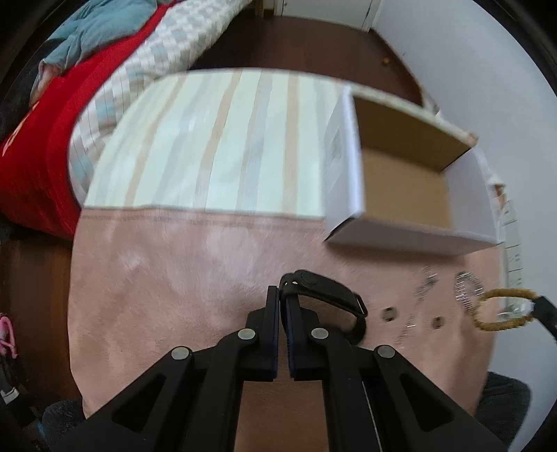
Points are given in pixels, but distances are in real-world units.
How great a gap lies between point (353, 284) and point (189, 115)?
0.827 feet

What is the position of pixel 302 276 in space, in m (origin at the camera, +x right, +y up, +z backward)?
(0.013, -0.024, -0.124)

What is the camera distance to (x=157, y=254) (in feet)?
0.540

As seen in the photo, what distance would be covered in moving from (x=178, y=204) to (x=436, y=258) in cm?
26.9

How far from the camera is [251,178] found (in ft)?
0.623

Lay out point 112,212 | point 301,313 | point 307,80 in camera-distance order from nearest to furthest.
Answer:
point 301,313 → point 112,212 → point 307,80

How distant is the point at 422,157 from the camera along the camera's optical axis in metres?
0.210

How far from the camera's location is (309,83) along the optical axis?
0.772 feet

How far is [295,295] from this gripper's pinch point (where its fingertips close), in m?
0.019

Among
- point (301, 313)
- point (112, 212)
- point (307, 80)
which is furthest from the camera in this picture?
point (307, 80)

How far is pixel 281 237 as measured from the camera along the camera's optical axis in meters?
0.179

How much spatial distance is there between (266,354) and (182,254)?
0.419 feet

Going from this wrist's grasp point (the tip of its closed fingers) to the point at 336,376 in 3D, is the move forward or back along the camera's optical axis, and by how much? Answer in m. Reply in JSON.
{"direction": "back", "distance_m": 0.076}

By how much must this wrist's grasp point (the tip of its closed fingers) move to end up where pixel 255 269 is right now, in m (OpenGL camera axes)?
(-0.020, 0.008, -0.040)

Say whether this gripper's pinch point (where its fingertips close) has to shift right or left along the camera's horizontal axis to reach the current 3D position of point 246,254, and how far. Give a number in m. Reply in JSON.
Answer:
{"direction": "left", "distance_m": 0.027}

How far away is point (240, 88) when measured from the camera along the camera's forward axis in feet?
0.729

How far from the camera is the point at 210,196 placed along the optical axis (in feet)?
0.597

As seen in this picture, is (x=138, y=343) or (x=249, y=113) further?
(x=249, y=113)

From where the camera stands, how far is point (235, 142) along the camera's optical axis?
199mm

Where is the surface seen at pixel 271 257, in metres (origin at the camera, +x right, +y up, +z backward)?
(-0.007, -0.018, -0.174)

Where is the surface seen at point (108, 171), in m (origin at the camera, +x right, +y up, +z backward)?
(-0.198, 0.075, -0.179)

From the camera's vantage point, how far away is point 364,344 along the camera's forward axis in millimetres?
161

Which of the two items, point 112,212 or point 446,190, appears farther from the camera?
point 446,190

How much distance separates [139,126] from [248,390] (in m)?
0.310

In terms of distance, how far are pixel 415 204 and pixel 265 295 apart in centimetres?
18.4

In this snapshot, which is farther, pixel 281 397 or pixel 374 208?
pixel 374 208

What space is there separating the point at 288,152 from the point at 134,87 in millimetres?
274
